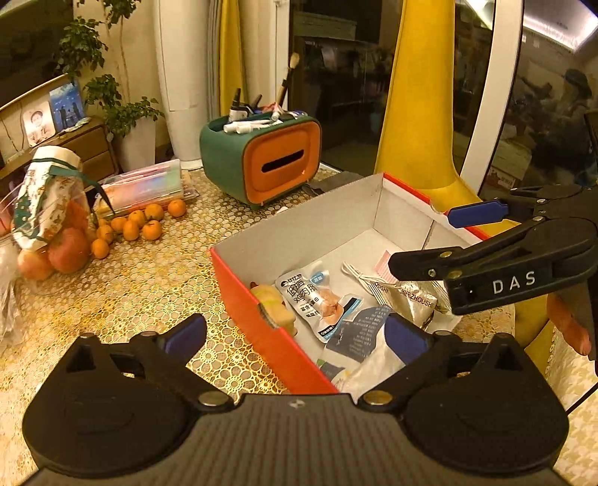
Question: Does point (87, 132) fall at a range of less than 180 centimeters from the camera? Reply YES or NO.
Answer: YES.

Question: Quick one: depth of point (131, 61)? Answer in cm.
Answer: 112.2

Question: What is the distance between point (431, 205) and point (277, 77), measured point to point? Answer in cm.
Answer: 134.1

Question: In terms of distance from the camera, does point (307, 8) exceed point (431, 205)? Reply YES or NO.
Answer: YES.

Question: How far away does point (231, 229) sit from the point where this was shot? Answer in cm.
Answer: 45.4

